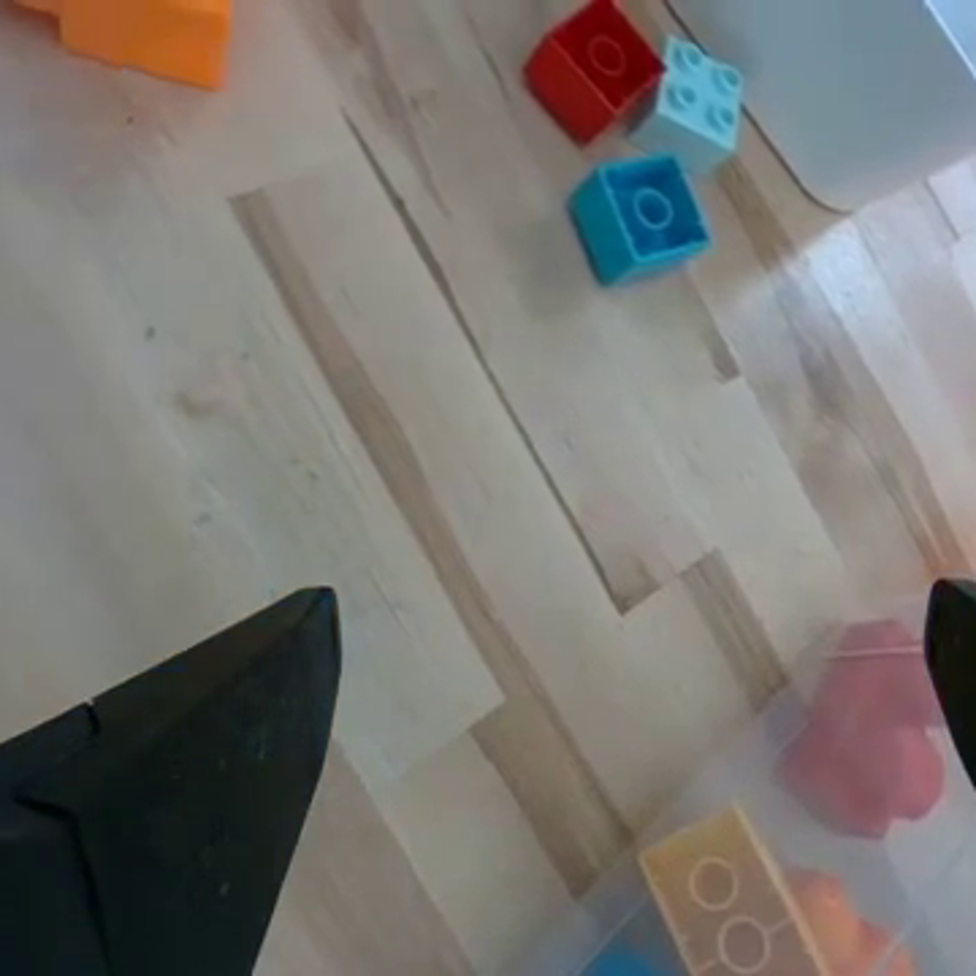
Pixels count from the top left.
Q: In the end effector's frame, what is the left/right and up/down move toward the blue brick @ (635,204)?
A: Right by 0.8 cm / up by 4.1 cm.
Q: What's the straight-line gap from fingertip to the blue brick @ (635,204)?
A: About 19.2 cm.
